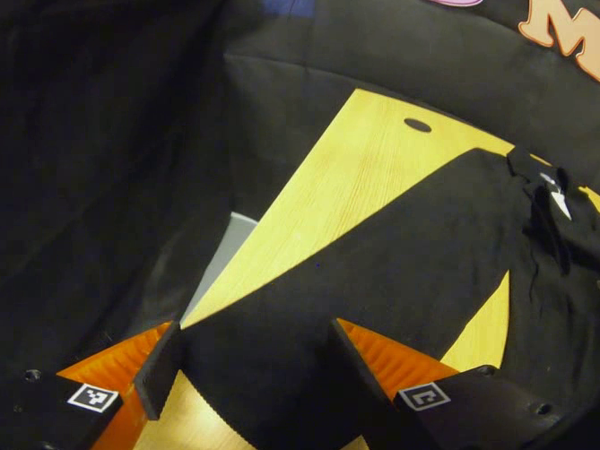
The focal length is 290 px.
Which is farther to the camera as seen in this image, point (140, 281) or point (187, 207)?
point (187, 207)

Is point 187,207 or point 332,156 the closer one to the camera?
point 332,156

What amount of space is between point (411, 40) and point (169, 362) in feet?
2.666

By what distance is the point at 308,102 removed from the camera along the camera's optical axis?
0.750 meters

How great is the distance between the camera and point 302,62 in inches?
26.21

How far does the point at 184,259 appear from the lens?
33.03 inches

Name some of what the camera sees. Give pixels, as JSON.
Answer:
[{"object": "grey floor", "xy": [221, 257]}]

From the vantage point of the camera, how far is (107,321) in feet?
1.796

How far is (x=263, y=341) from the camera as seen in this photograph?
161 mm

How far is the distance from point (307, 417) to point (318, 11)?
2.816ft

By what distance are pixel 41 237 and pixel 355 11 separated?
2.885ft

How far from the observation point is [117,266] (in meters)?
0.531

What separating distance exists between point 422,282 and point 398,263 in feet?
0.091

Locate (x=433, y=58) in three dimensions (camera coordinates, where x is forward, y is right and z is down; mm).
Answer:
(548, 363, -462)

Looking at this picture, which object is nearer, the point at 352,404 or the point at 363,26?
the point at 352,404

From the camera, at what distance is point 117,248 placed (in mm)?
509

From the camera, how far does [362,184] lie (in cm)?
29.6

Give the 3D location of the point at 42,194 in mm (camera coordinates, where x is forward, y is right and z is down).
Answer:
(277, -359, -44)
